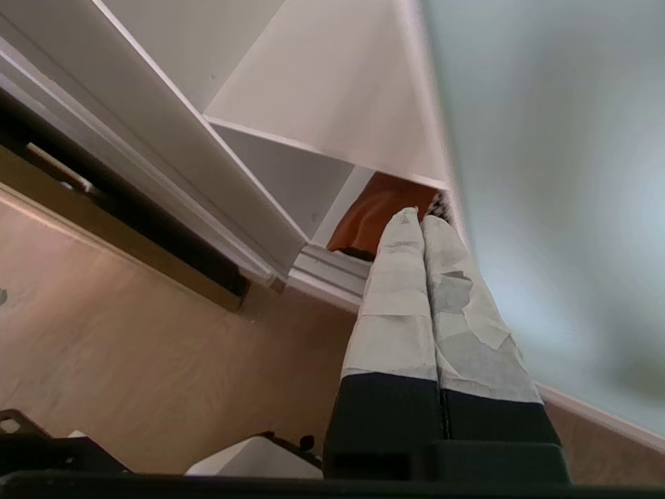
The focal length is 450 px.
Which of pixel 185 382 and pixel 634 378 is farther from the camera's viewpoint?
pixel 185 382

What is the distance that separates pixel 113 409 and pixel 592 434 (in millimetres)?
1057

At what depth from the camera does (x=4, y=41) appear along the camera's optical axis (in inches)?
20.43

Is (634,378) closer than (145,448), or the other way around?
(634,378)

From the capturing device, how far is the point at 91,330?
4.100 feet

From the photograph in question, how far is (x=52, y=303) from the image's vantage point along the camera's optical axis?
4.387 ft

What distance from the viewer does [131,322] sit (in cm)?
122.0

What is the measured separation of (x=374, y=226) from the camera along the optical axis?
896mm

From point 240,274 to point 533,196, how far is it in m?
0.932

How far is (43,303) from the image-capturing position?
1348 mm

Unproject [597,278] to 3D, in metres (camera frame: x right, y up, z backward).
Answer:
(0.213, -0.023, -0.338)

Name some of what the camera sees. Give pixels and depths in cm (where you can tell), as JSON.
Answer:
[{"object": "door", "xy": [625, 208], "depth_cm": 25.3}, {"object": "pillow", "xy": [375, 218]}]

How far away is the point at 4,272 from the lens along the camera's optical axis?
145.5 centimetres

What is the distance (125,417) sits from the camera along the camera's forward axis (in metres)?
1.100

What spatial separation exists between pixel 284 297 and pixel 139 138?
551 mm

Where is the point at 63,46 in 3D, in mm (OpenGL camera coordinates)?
(-313, 238, -555)

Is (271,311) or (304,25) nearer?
(304,25)

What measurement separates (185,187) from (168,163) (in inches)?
2.01
